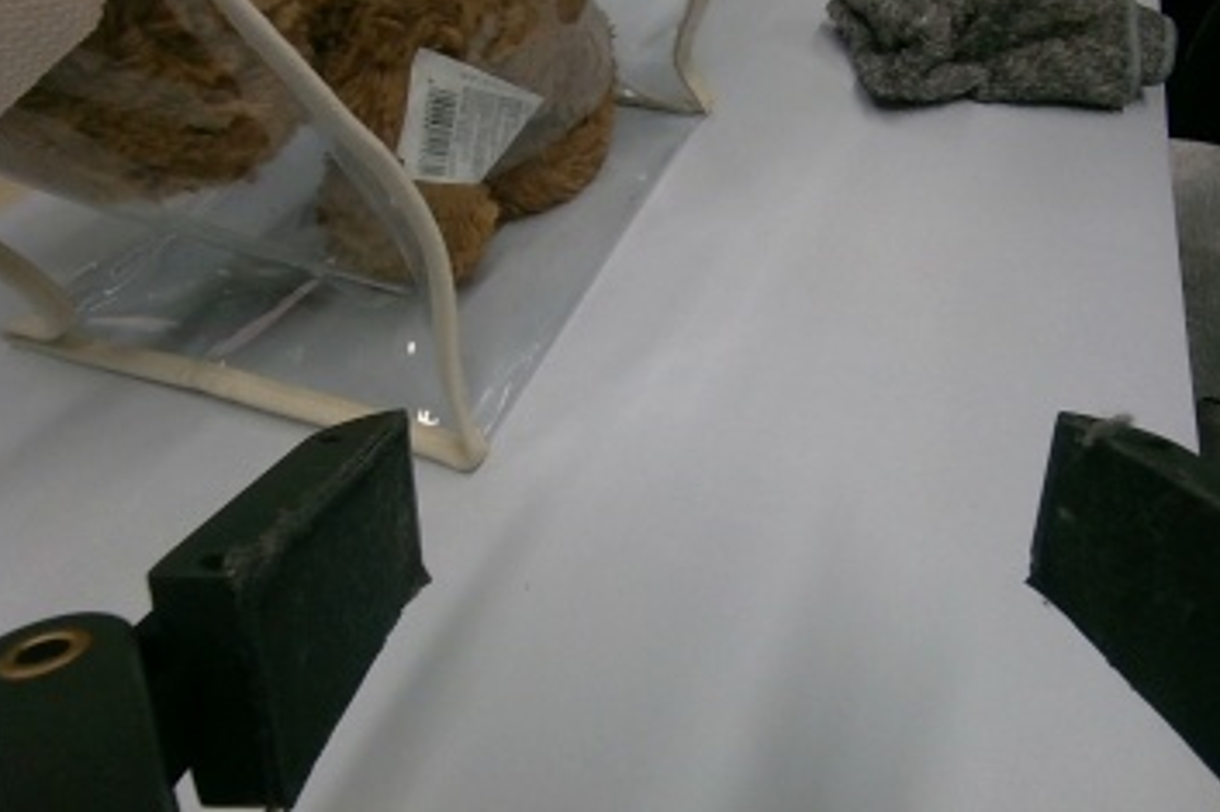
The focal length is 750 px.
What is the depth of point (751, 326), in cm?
28.8
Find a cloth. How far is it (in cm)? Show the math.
Location: (990, 36)
Endpoints: (845, 46), (1169, 46)
Apparent size = 1169 - 845 = 324 px
Physical size ≈ 16.2 cm
Distance = focal length · physical size / apparent size = 750 · 16.2 / 324 = 37.5 cm
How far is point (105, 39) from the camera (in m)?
0.18
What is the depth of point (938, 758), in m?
0.18
